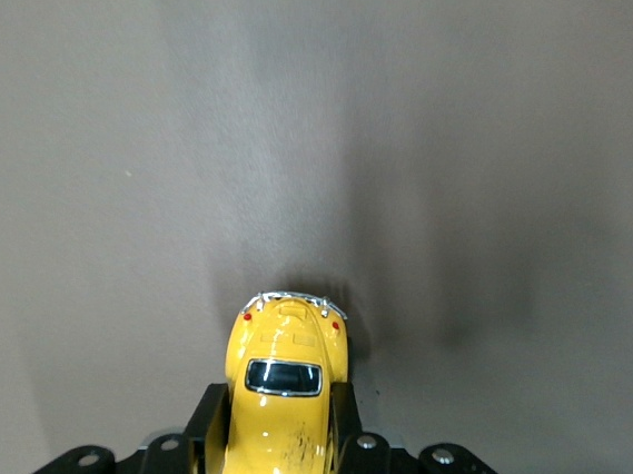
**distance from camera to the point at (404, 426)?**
7.4 in

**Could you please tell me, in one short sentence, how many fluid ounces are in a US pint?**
There are 16 US fluid ounces in one US pint.

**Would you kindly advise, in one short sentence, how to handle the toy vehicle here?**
Please hold it gently by the sides of its body, avoiding pressure on the thin silver bumper.

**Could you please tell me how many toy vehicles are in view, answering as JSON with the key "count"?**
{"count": 1}

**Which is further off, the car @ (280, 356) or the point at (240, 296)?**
the point at (240, 296)

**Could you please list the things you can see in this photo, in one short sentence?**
I can see a yellow toy car between two black gripper fingers, above a plain grey surface.

